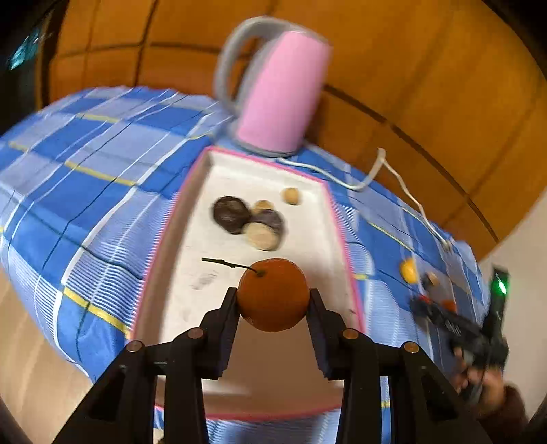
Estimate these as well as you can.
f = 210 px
[request] Is the camera more than 9 cm away from the surface at <122, 291>? True or false?
[reply] True.
[request] How far is the surface at <303, 307> to the surface at <339, 187>? Tell me briefly.
[reply] Looks like 32.5 cm.
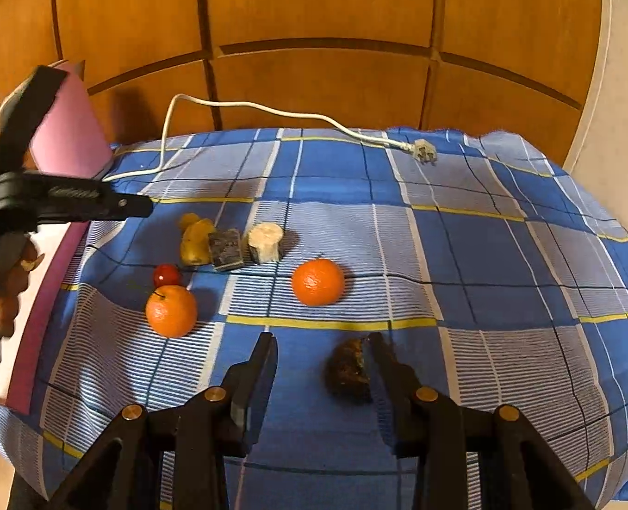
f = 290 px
[request] Is the camera more than 60 cm away from the surface at <158, 210>? True or false?
[reply] False.
[request] How far is the surface at <165, 330> to the surface at <158, 210>? Tell me briefly.
[reply] Looks like 18.4 cm.
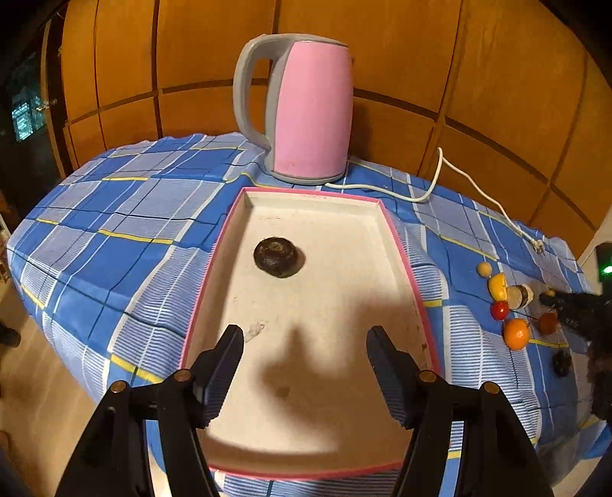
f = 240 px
[request] Is the camera more than 20 cm away from the surface at <315, 134>? True or false?
[reply] True.
[request] How far is the surface at <493, 348> to the surface at <315, 134>? Tell me briefly.
[reply] Looks like 34.6 cm.
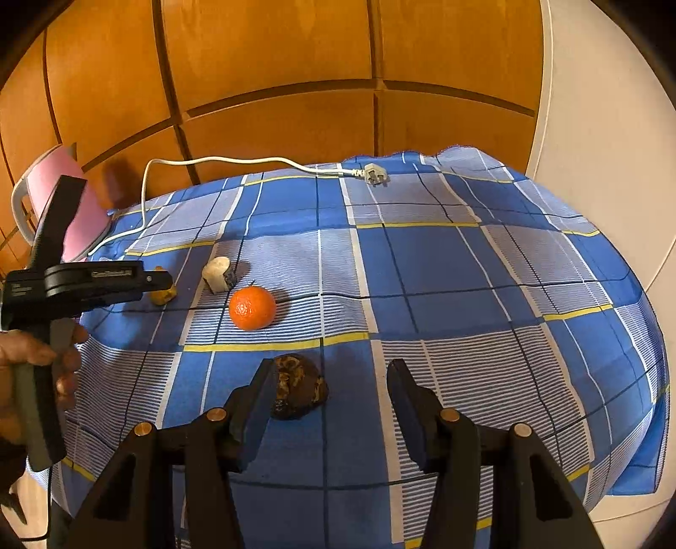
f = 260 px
[request] Is the camera more than 46 cm away from the surface at <315, 275>? True or false?
[reply] False.
[request] How far is the surface at <305, 484> to the surface at <315, 275>? Tell me briefly.
[reply] Looks like 18.0 cm.
